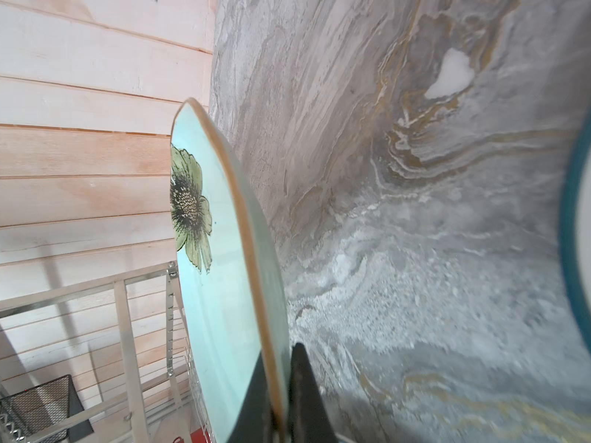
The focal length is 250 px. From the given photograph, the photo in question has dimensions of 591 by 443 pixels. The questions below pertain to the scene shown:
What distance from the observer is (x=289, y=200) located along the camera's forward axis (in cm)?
24.2

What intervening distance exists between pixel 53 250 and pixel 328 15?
50.6 cm

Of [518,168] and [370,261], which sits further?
[370,261]

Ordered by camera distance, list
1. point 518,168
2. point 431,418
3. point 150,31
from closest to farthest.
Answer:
point 518,168 → point 431,418 → point 150,31

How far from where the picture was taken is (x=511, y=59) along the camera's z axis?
10.9 cm

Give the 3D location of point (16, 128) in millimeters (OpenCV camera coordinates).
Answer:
(-344, -108, 280)

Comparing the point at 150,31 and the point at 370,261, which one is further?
the point at 150,31

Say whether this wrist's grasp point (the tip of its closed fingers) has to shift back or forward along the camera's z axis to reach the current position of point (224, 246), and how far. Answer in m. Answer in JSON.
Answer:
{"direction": "forward", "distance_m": 0.043}

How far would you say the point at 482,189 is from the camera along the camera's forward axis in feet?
0.404

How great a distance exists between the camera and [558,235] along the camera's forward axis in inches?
4.20

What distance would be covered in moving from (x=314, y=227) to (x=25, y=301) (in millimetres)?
320

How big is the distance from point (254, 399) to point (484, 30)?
162mm

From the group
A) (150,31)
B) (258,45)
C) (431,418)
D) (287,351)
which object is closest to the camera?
(287,351)

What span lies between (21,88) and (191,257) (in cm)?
30.7

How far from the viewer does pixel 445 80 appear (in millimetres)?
129

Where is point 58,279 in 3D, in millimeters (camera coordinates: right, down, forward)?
(-422, 97, 415)

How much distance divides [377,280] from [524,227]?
8.3 centimetres

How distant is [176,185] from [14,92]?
0.281 meters

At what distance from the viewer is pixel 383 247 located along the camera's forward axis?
0.553 ft

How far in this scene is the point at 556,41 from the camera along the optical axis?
0.099 meters

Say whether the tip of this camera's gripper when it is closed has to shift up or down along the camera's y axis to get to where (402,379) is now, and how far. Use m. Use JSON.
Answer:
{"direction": "down", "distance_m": 0.049}

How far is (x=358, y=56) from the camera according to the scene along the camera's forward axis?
0.538ft

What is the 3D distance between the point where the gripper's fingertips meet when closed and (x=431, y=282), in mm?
101

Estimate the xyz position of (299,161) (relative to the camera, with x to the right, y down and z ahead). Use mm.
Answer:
(2, -51, 224)

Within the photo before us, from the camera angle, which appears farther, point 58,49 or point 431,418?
point 58,49

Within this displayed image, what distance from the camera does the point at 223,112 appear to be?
333 millimetres

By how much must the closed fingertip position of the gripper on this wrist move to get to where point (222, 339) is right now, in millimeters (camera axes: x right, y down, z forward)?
(-40, 22, 61)
